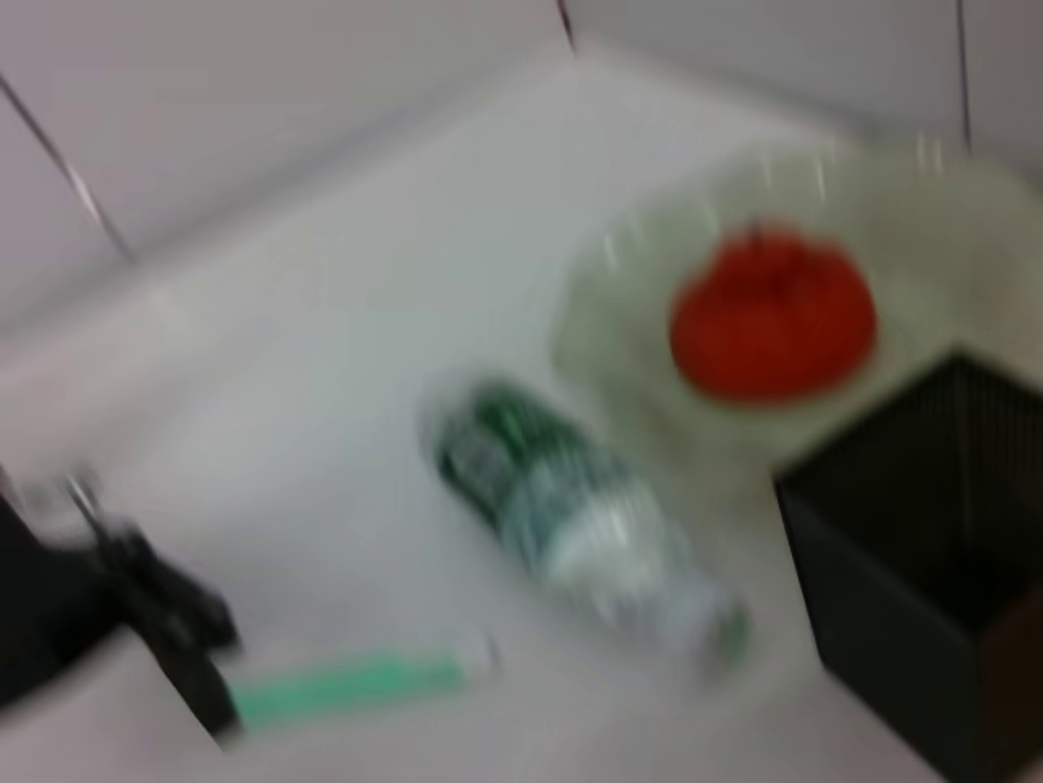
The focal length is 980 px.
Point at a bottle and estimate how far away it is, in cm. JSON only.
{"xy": [574, 514], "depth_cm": 37.4}
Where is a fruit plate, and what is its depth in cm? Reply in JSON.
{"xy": [939, 229], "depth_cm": 46.9}
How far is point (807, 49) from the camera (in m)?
0.597
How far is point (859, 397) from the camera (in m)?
0.434
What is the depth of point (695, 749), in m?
0.347
